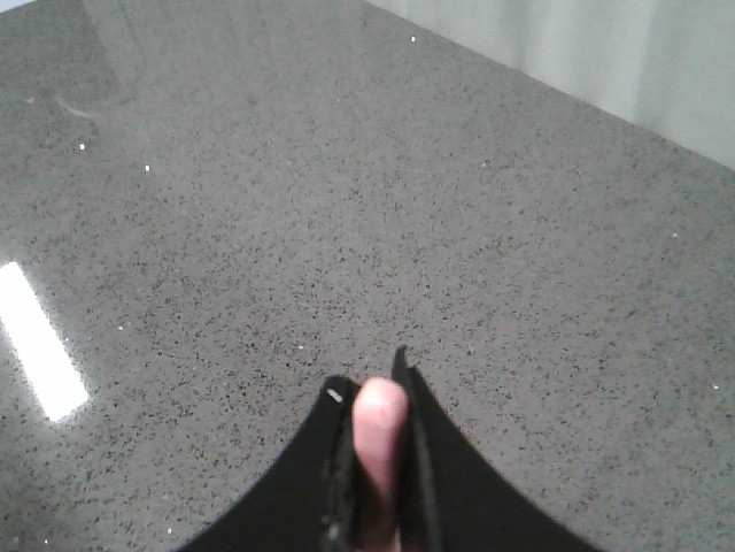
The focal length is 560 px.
1. camera to the surface at (664, 153) longer than camera to the surface at (380, 492)?
yes
2. What's the depth of the surface at (485, 421) in this frame, in centimeters? No need to be exact. Leave out the unit.
35
3. Camera-to-surface at (549, 332) range, in centimeters? No need to be exact. Leave out the unit.
39
